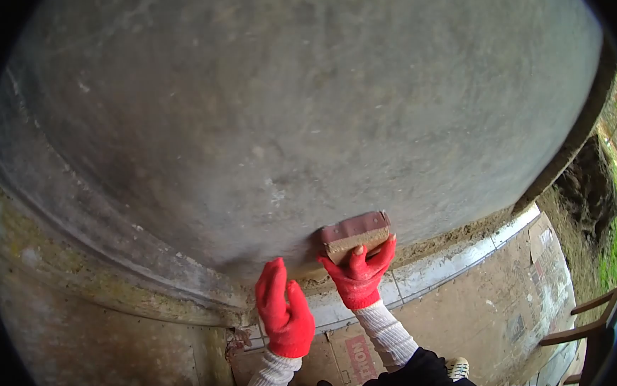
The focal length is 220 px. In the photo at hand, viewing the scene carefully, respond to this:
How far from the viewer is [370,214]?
0.963 ft

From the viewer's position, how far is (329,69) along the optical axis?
0.405ft

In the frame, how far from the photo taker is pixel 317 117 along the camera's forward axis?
154 mm

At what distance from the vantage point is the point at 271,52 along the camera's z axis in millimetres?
106

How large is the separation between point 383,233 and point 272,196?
0.159 meters

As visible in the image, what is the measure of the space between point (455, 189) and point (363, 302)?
0.248m

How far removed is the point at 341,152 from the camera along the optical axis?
191mm

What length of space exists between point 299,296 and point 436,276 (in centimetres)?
47.8

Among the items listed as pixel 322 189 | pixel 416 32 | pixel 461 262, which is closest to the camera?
pixel 416 32

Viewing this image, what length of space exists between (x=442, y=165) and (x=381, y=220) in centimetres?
11.3

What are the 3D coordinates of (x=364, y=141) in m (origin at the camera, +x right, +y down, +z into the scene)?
(0.049, -0.045, 0.185)

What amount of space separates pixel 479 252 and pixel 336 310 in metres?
0.497

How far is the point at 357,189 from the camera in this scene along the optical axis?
244mm

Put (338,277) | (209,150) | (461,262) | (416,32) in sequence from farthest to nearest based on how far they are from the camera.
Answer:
(461,262) > (338,277) > (209,150) > (416,32)

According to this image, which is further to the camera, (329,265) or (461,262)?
(461,262)

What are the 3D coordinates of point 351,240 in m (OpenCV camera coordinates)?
(0.058, 0.063, 0.285)

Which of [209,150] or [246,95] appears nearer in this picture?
[246,95]

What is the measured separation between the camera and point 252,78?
117mm

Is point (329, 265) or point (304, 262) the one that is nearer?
point (329, 265)

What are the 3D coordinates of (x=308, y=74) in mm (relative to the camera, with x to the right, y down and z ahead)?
(0, -75, 124)

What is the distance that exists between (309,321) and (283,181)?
0.192 metres

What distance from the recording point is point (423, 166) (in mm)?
231

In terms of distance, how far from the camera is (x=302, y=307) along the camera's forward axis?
0.256m
